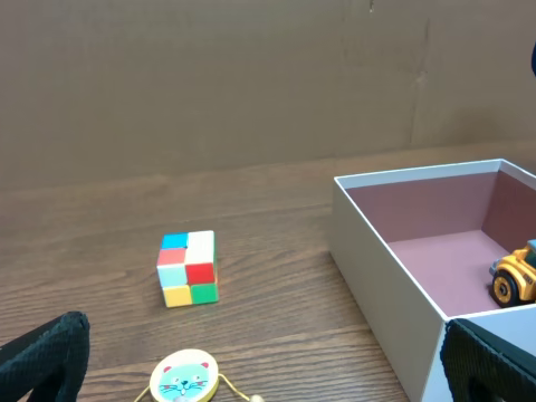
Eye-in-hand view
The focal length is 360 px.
<question>Sharing only one half of the picture, right or left, which half would mostly show the box at x=434, y=219?</question>
<answer>right</answer>
<question>On a round trip from its current spot to the cube at x=185, y=264 and back, does the gripper's outbound leg head left in the camera view?</question>
<answer>yes</answer>
